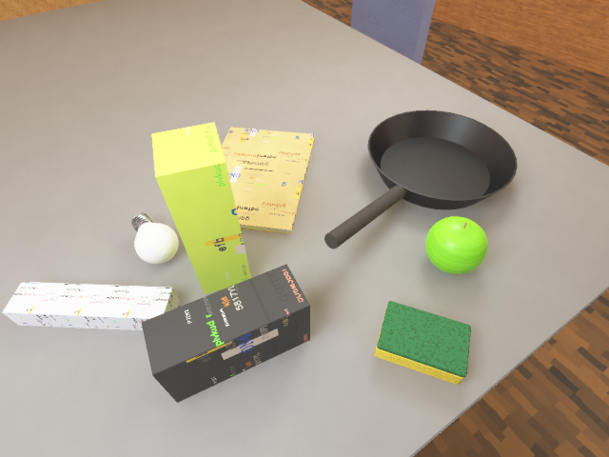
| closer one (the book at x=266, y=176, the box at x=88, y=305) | the box |
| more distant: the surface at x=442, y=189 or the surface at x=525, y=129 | the surface at x=525, y=129 |
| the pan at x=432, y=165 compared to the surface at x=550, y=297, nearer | the surface at x=550, y=297 |
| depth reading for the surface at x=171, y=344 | 0.363m |
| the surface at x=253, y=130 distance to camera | 0.723m |
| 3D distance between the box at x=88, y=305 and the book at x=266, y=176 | 0.325m |
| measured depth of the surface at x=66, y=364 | 0.439m |
